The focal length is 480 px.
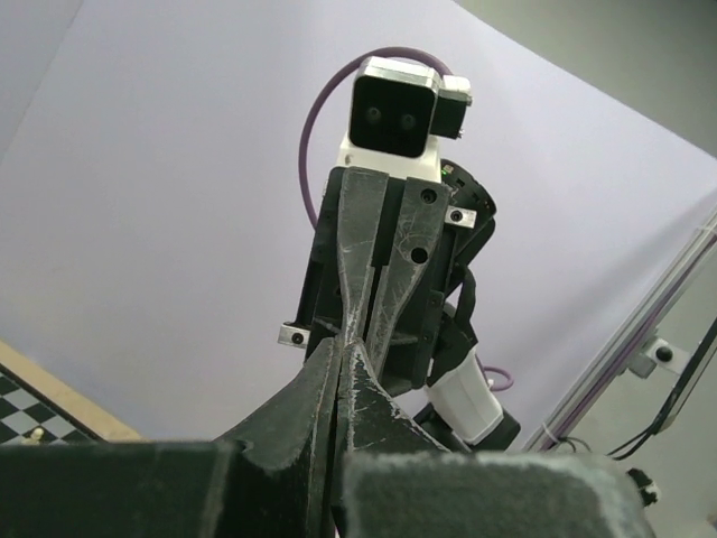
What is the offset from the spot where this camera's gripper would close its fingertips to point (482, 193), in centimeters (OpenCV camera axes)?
(8.8, -7.6, 17.4)

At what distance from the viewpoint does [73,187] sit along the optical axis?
33.23 inches

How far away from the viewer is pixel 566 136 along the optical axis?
0.753 meters

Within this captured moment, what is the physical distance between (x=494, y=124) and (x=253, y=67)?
403mm

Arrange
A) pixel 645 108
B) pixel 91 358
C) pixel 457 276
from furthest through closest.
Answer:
pixel 645 108
pixel 91 358
pixel 457 276

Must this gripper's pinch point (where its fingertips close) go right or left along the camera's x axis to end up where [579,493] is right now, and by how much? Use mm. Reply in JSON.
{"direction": "right", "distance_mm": 20}

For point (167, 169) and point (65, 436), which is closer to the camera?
point (65, 436)

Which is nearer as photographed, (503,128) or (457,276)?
(457,276)

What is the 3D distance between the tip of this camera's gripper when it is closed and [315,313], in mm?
89

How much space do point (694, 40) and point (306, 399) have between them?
8.545ft

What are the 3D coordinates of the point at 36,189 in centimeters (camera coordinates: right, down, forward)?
(-56.6, -13.9, 85.1)

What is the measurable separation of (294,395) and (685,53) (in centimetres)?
257.3

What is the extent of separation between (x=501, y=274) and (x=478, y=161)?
0.186m

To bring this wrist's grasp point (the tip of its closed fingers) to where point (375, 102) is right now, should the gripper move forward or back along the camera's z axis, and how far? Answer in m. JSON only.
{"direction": "forward", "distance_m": 0.092}

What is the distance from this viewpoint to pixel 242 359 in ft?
2.797

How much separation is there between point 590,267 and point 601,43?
172.4 cm

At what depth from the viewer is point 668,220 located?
2.435 ft

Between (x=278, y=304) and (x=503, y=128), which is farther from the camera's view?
(x=278, y=304)

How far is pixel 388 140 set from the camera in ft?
0.833

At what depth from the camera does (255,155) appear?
0.807 m

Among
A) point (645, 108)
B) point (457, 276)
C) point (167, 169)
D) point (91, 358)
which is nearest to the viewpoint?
point (457, 276)

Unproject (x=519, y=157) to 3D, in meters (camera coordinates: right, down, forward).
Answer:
(0.257, -0.178, 0.765)

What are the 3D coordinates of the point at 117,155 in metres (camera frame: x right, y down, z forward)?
(-0.414, -0.194, 0.830)

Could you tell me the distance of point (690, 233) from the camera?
73.9cm

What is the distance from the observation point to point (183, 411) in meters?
0.872

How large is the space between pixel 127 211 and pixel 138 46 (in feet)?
0.900

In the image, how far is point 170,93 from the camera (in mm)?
809
